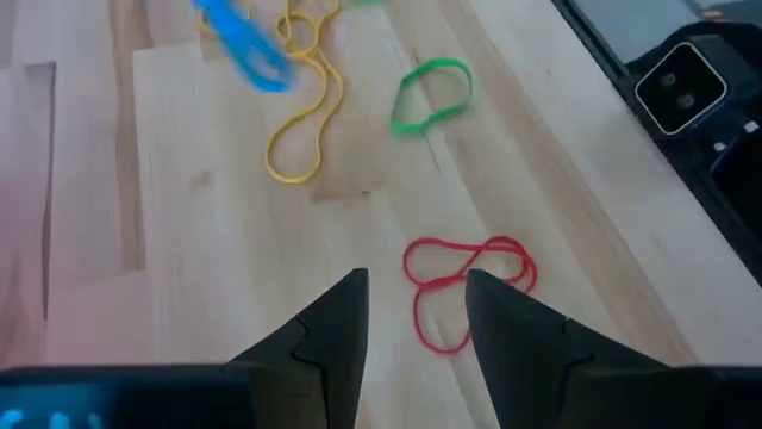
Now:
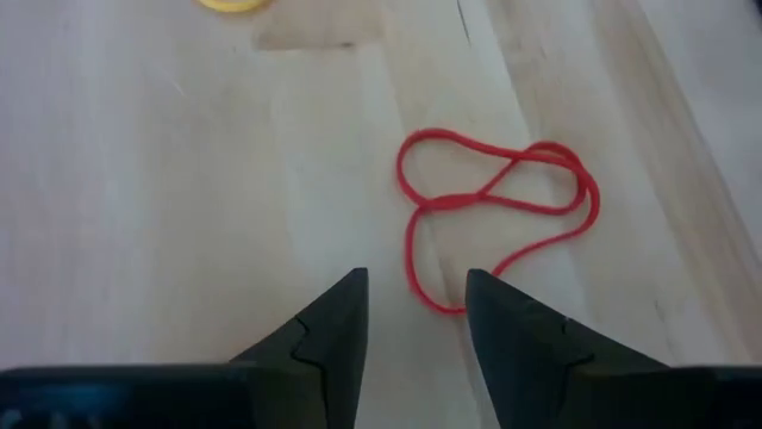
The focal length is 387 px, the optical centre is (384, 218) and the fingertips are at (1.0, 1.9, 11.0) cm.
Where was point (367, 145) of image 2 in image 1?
[383, 253]
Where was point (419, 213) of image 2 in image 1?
[420, 292]
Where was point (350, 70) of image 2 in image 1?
[368, 208]
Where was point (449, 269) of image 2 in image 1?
[442, 327]
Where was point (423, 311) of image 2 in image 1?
[425, 353]
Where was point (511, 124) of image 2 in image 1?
[474, 228]
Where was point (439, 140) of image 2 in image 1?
[428, 244]
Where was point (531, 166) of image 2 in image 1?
[490, 254]
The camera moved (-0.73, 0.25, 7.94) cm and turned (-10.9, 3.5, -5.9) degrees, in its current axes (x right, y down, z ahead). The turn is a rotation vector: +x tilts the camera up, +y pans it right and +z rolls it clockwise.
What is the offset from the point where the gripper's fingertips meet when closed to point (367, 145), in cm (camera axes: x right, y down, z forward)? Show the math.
In image 1: (383, 253)
Lens distortion: small
With the camera's turn undone = (383, 253) rotated by (10.9, -3.5, 5.9) degrees = (359, 178)
Parallax in y = 178 - 145 = 33 px
Pixels from centre = 178 - 218 = -40 px
Depth = (focal length * move down - pixels from centre * move ahead) / parallax = (387 * 0.25 - (-40) * 7.94) / 33 = (96.75 - (-317.6)) / 33 = 414.35 / 33 = 12.6 cm
Right of the camera = (x - centre x) * depth / focal length = (367 - 384) * 12.6 / 387 = -0.6 cm
Down from the camera = (y - centre y) * depth / focal length = (145 - 218) * 12.6 / 387 = -2.4 cm
From the fingertips = (right, down, depth) - fingertips = (-0.6, -2.4, 12.6) - (1.0, 1.9, 11.0) = (-1.6, -4.3, 1.6) cm
Between the fingers? no
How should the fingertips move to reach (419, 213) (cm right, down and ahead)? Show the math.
In image 1: (420, 292)
Lens distortion: small
With the camera's turn undone = (420, 292) rotated by (10.9, -3.5, 5.9) degrees = (392, 219)
Parallax in x = 392 - 419 = -27 px
Pixels from centre = 392 - 384 = 8 px
Depth = (focal length * move right - pixels from centre * move ahead) / parallax = (387 * (-0.73) - 8 * 7.94) / (-27) = (-282.51 - 63.52) / (-27) = -346.03 / (-27) = 12.8 cm
Right of the camera = (x - centre x) * depth / focal length = (419 - 384) * 12.8 / 387 = 1.2 cm
Down from the camera = (y - centre y) * depth / focal length = (213 - 218) * 12.8 / 387 = -0.2 cm
From the fingertips = (right, down, depth) - fingertips = (1.2, -0.2, 12.8) - (1.0, 1.9, 11.0) = (0.2, -2.1, 1.8) cm
Between the fingers? no
